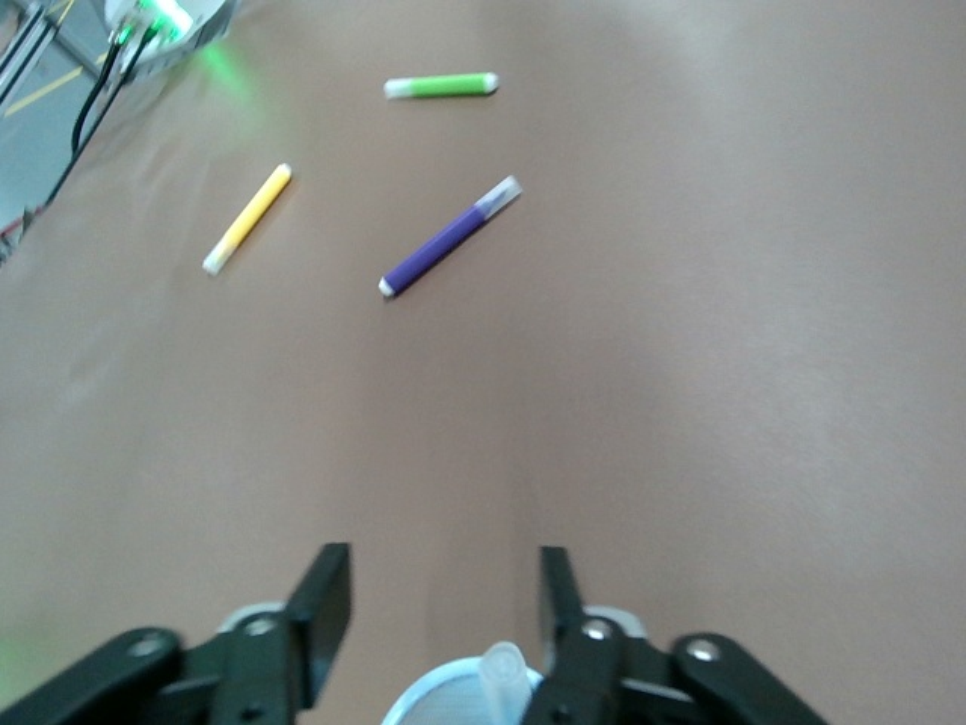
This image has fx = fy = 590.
If the gripper were to line up with the pale marker cap at <504, 665>, would it shift left or right? right
How far should the end effector advance along its axis to be level with the pale marker cap at <504, 665>, in m? around 0.034 metres
